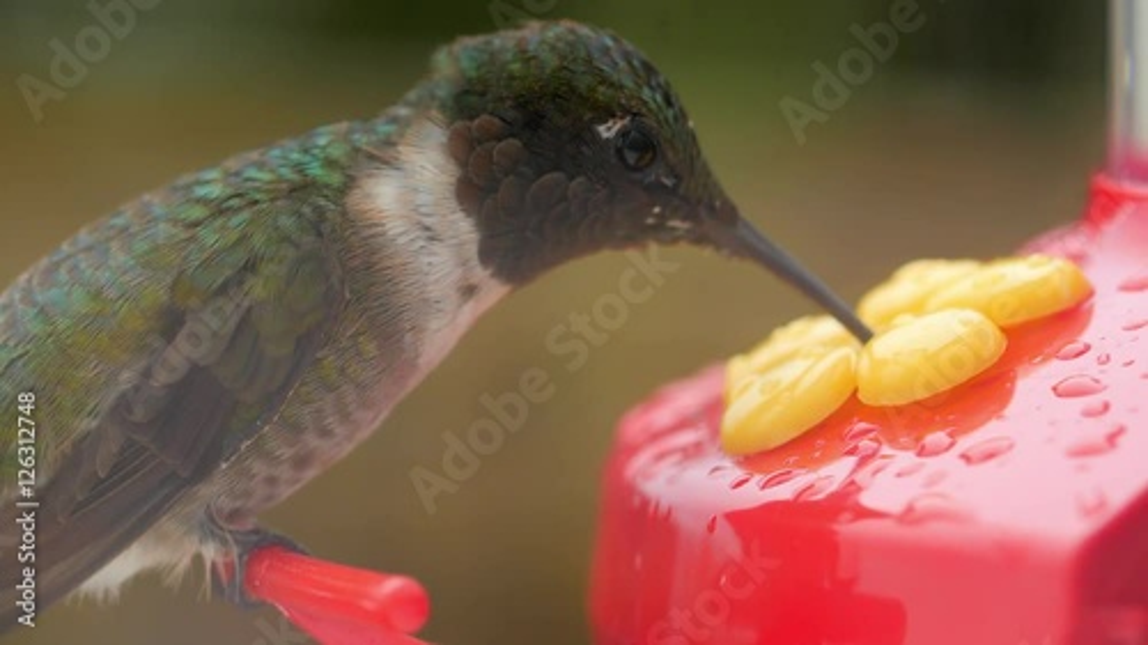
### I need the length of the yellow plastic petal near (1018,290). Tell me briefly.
Probably 0.014 m.

